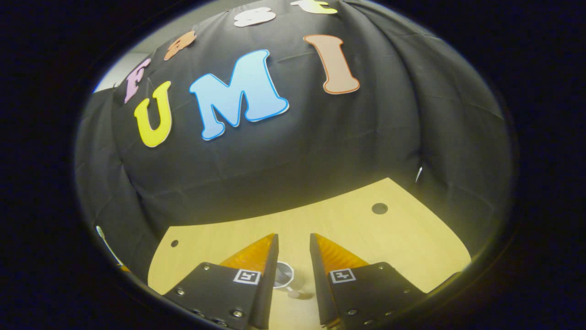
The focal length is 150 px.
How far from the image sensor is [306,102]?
41.9 cm

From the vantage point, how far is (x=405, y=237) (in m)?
0.289

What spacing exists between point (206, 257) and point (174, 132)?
558mm

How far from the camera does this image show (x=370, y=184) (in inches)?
23.80

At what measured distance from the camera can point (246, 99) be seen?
0.408 meters

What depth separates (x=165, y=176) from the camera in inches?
21.78

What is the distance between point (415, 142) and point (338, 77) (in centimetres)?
46.6

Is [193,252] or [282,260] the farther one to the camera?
[193,252]

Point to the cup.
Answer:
(285,274)

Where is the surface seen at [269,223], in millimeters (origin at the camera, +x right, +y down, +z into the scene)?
(-69, 179, 519)

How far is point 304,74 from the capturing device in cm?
36.7

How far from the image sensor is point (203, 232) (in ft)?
1.767

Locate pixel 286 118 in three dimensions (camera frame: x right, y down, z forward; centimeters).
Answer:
(-0.8, -21.9, 44.3)

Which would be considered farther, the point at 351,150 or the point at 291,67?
the point at 351,150

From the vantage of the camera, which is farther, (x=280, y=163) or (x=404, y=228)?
(x=280, y=163)

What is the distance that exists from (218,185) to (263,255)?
0.539m

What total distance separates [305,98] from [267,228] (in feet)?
1.652

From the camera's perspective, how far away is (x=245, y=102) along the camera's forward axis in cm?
41.5
